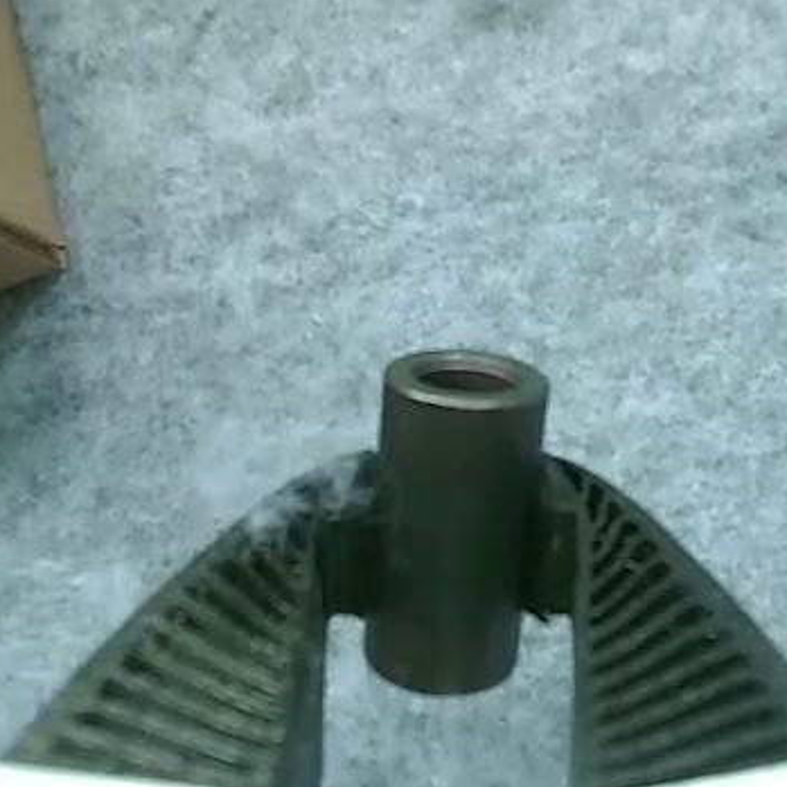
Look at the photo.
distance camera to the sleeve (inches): 4.3
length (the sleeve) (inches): 1.5
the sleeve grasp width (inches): 0.7
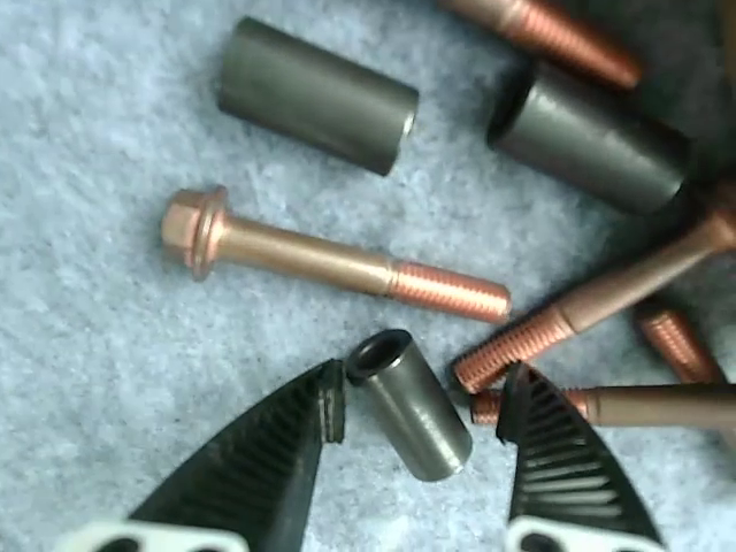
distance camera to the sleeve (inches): 4.5
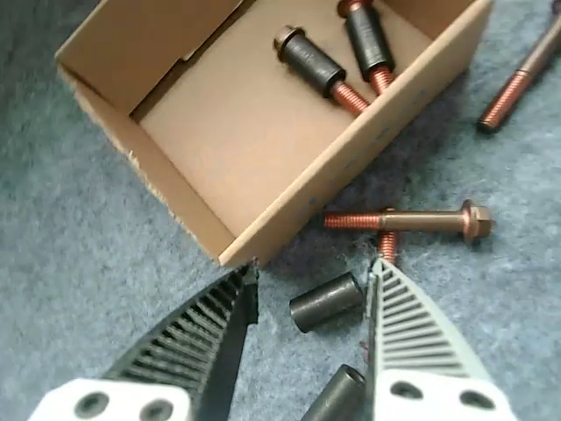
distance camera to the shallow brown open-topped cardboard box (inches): 7.4
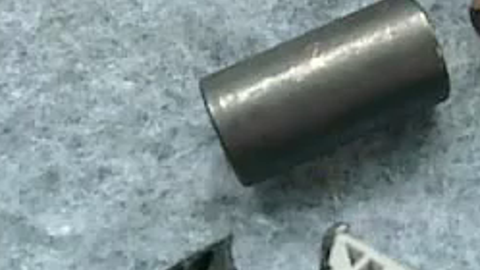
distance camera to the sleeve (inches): 4.9
